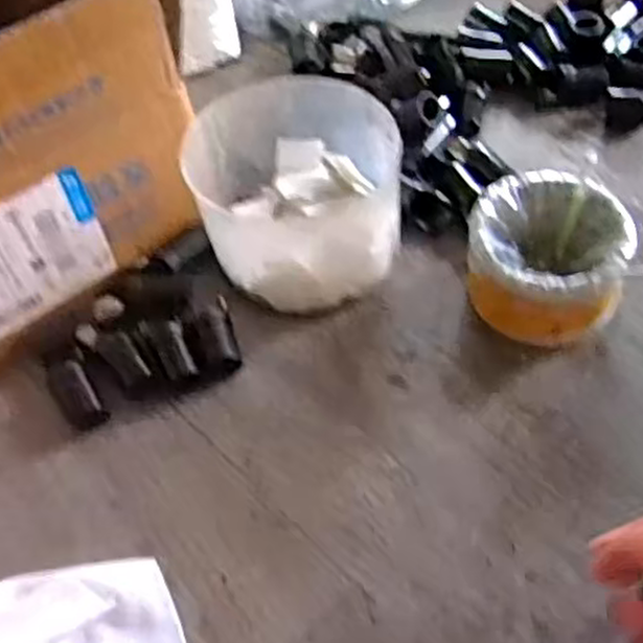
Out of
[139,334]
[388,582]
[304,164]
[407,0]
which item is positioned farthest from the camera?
[407,0]

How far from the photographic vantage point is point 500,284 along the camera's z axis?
40.5cm

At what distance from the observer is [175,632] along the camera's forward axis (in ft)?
1.163

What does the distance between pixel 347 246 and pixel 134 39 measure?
0.144 metres

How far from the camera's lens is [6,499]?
40.8 centimetres

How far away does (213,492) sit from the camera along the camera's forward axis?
0.398 metres

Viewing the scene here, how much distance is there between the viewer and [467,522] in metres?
0.371

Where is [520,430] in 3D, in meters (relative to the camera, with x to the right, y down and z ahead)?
(0.103, 0.057, 0.395)

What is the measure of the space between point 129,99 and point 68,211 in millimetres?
65

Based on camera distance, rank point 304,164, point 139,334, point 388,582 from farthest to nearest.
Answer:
point 304,164, point 139,334, point 388,582

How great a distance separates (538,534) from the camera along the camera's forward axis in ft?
1.188

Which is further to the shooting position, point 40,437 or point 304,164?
point 304,164

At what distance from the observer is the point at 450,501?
377mm

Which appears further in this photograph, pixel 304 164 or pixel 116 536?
pixel 304 164

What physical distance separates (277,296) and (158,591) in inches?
6.57

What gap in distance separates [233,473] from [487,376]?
0.142 meters

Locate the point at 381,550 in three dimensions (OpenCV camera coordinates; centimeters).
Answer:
(2.8, 10.9, 36.6)

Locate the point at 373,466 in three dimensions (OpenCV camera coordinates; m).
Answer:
(0.027, 0.074, 0.392)

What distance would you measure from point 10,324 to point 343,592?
22.9 cm

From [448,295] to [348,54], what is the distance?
0.197m

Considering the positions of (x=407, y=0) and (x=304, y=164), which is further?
(x=407, y=0)

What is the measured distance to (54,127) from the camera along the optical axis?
393 mm

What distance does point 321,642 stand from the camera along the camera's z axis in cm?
34.5
